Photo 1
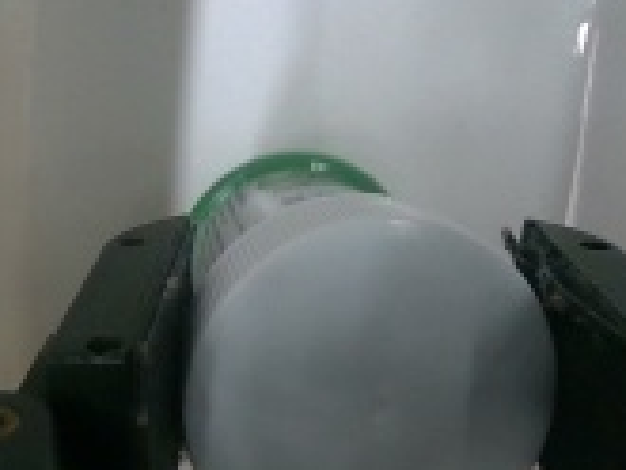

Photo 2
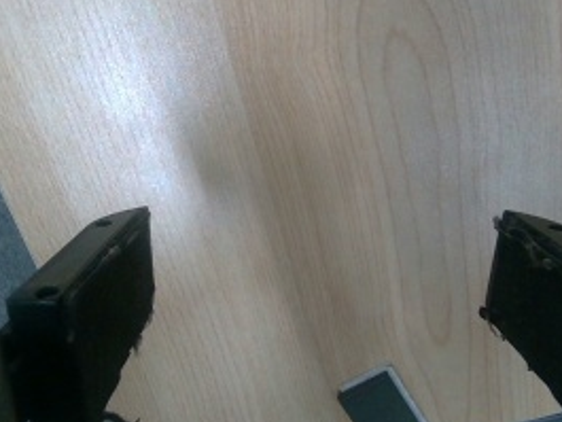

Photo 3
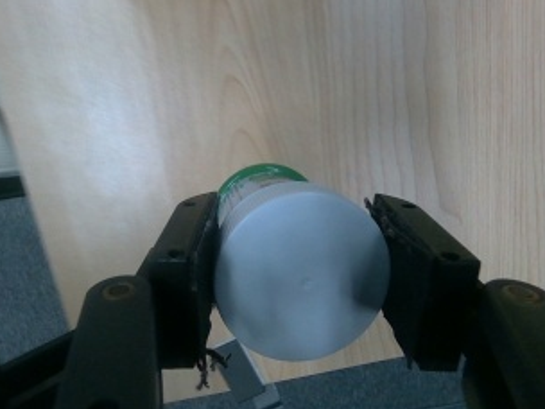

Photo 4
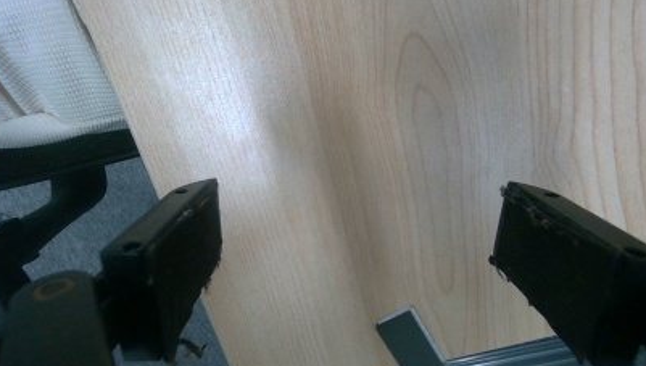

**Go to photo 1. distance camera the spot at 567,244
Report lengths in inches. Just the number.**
3.9

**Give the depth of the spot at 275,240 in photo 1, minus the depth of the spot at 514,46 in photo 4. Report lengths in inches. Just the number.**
-2.4

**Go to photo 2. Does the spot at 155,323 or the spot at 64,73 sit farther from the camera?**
spot at 155,323

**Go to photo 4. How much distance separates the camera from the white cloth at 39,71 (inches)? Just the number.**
7.6

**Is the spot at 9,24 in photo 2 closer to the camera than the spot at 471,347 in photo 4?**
yes

